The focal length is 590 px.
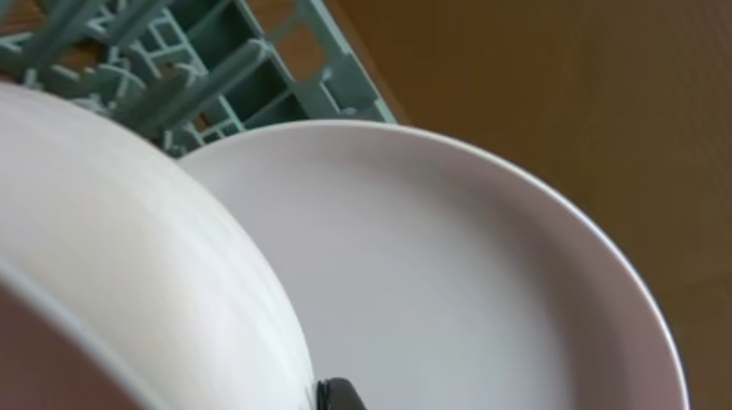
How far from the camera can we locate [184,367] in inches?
2.58

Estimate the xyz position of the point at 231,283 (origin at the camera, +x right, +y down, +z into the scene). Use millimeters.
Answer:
(-19, 11, 81)

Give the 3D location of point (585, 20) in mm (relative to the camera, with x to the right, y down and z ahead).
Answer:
(171, -145, 477)

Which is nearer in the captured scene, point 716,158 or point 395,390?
point 395,390

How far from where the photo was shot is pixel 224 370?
7.0 centimetres

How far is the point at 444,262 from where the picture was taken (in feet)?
0.578

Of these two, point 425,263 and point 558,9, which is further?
point 558,9

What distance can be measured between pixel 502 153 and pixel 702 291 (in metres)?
0.199

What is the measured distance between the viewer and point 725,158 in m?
0.476

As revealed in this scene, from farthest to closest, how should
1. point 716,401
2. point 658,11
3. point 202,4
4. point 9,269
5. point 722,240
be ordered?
point 716,401 → point 722,240 → point 658,11 → point 202,4 → point 9,269

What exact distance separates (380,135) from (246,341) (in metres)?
0.086

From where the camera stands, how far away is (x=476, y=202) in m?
0.161

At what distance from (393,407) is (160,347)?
0.136m

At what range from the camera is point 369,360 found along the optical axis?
18.7 centimetres

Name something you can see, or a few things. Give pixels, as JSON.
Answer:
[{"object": "bowl", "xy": [6, 287]}]

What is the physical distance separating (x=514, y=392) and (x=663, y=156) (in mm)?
376

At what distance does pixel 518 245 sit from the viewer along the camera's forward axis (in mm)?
165

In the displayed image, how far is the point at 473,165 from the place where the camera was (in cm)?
15.2
